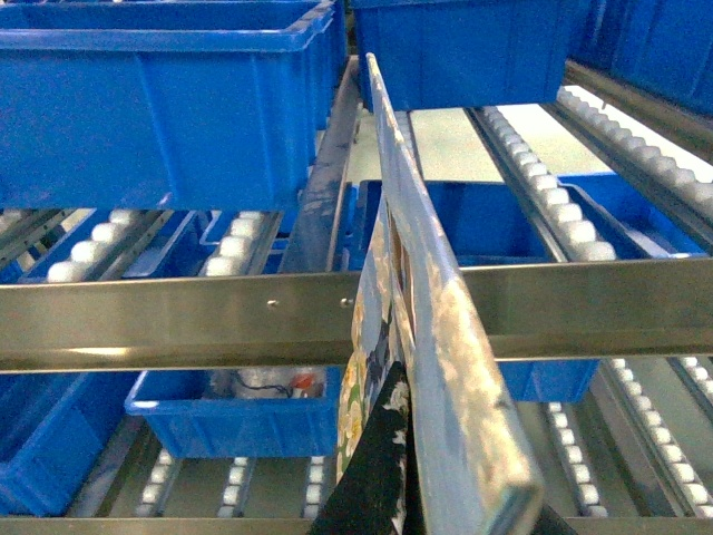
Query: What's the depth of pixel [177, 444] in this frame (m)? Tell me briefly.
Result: Pixel [177, 444] is at a depth of 0.799 m.
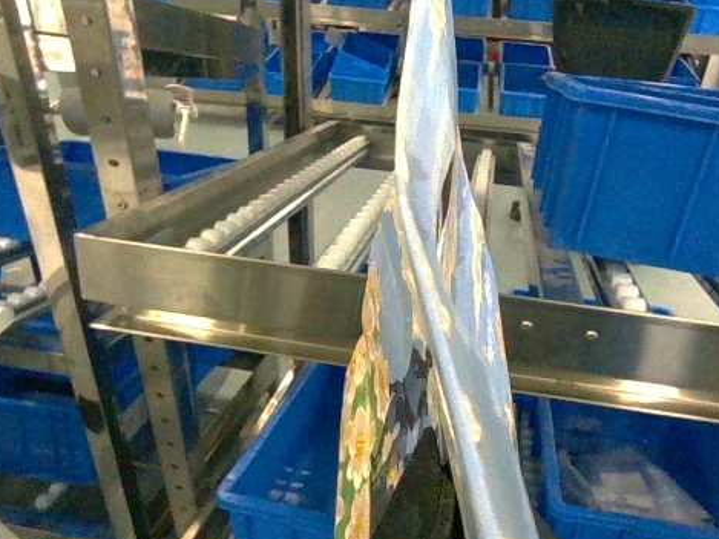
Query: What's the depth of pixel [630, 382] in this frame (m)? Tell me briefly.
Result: Pixel [630, 382] is at a depth of 0.561 m.
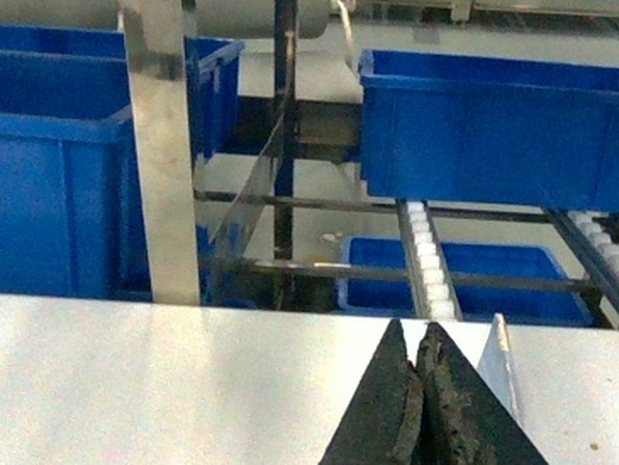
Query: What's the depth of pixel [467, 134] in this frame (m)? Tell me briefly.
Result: Pixel [467, 134] is at a depth of 0.854 m.
